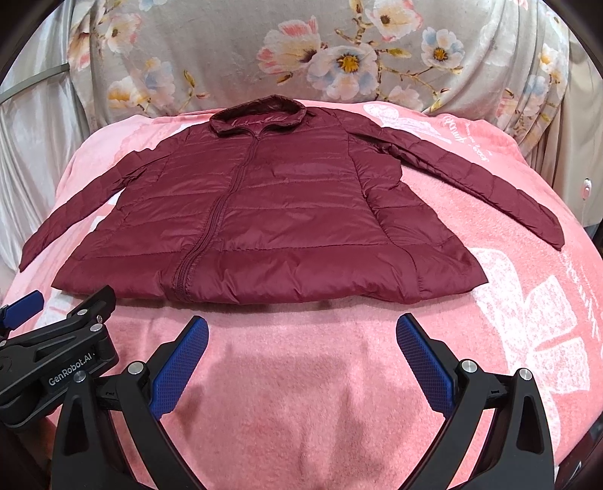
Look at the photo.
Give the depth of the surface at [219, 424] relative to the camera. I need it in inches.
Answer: It's roughly 5.0 in from the lens.
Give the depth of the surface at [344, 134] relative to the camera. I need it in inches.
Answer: It's roughly 16.0 in from the lens.
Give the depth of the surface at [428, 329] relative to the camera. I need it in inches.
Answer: It's roughly 6.6 in from the lens.
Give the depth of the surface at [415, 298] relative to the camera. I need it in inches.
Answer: It's roughly 6.8 in from the lens.
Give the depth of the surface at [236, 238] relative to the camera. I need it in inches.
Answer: It's roughly 8.8 in from the lens.
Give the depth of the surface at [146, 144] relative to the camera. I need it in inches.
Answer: It's roughly 19.1 in from the lens.
